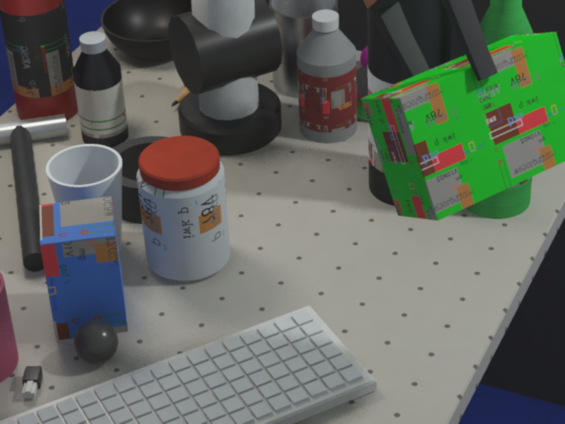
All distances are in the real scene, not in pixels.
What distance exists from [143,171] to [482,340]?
37.3 cm

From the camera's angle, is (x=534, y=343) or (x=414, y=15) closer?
(x=414, y=15)

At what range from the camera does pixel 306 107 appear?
1.715 m

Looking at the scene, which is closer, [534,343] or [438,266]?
[438,266]

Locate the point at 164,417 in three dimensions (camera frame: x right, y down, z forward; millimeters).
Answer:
(-108, 187, 1344)

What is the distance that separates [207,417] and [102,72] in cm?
50.7

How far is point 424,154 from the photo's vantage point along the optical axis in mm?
1181

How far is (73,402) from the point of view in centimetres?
136.5

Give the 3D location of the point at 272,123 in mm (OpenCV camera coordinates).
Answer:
(-12, -103, 1720)

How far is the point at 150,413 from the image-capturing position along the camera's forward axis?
4.438 ft

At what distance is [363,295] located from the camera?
150.0cm

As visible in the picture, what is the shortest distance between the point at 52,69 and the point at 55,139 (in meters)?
0.083

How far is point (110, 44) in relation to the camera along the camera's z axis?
1.945 metres

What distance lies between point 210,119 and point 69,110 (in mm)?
189

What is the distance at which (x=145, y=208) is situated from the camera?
58.67 inches

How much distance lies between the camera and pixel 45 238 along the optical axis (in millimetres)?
1401

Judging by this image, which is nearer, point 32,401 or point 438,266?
point 32,401

